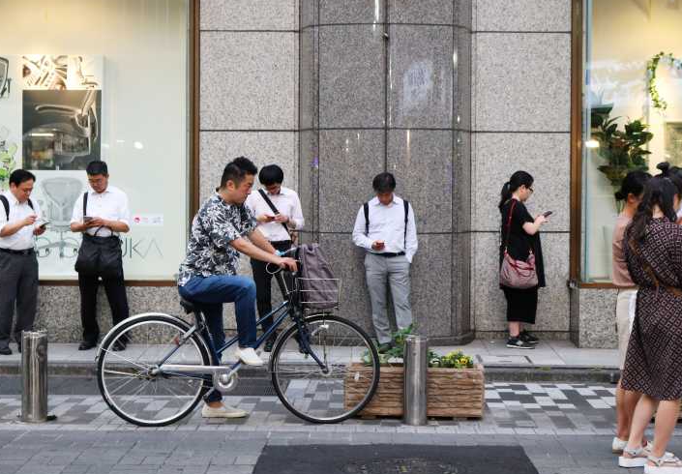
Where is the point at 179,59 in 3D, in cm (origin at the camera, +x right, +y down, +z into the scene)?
(-175, -192, 1251)

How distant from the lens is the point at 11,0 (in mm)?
12538

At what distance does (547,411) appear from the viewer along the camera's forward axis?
8996 mm

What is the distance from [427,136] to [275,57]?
1.86 meters

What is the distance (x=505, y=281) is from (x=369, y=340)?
146 inches

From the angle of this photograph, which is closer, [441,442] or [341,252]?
[441,442]

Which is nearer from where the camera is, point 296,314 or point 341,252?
point 296,314

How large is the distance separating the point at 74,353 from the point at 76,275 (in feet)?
3.99

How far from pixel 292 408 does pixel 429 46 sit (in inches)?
185

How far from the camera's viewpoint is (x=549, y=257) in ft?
39.8

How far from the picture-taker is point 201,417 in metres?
8.61

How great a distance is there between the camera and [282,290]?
8.43m

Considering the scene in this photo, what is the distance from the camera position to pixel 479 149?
39.8 ft

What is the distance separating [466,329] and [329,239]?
176 centimetres

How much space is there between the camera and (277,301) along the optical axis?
40.3 ft

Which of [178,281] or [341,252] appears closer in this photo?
[178,281]

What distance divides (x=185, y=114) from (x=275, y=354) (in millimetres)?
4825

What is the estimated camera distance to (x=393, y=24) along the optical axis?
11575 millimetres

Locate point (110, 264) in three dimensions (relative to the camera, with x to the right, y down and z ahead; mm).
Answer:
(-2278, 273, 11433)

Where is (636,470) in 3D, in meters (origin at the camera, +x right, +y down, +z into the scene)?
(1.80, 1.42, 6.99)

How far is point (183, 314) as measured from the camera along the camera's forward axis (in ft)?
39.7
